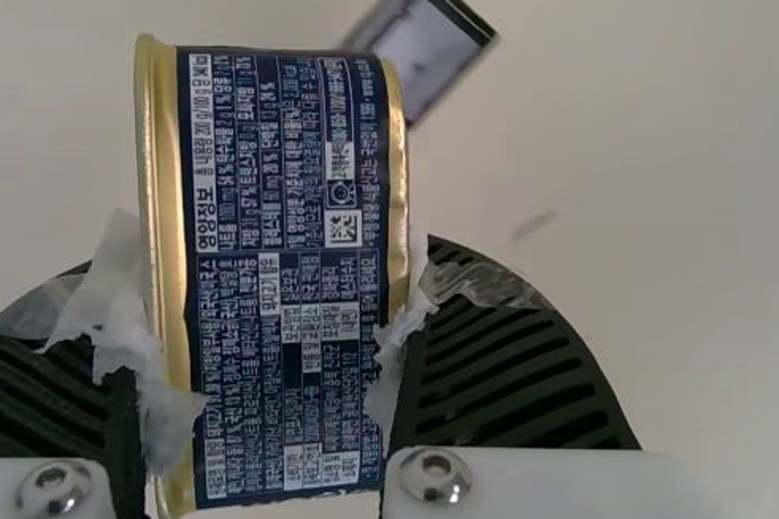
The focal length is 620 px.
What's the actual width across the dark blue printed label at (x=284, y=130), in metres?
~0.034 m
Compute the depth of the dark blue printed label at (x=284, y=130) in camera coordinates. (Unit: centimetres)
~10.5 cm
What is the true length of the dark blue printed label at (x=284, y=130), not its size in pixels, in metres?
~0.080 m
